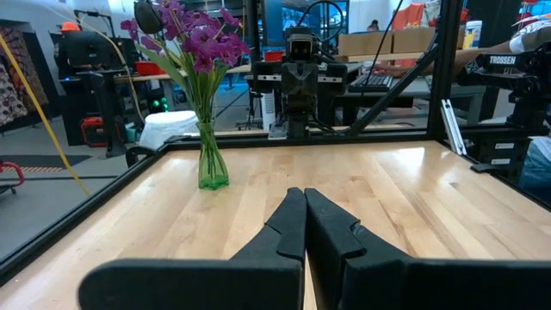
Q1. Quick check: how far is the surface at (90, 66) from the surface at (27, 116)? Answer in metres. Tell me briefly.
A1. The surface at (90, 66) and the surface at (27, 116) sit about 2.341 metres from each other.

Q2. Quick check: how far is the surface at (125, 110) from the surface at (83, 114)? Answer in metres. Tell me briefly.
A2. The surface at (125, 110) and the surface at (83, 114) sit about 0.576 metres from each other.

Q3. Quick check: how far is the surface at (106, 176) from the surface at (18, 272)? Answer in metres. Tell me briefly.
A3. The surface at (106, 176) and the surface at (18, 272) sit about 2.985 metres from each other.

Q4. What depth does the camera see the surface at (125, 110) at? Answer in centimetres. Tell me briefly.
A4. The surface at (125, 110) appears at a camera distance of 409.8 centimetres.

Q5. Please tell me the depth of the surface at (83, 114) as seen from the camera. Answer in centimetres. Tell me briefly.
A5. From where the picture was taken, the surface at (83, 114) is about 399.9 centimetres away.

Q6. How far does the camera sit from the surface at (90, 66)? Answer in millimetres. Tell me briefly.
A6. The surface at (90, 66) appears at a camera distance of 3918 millimetres.

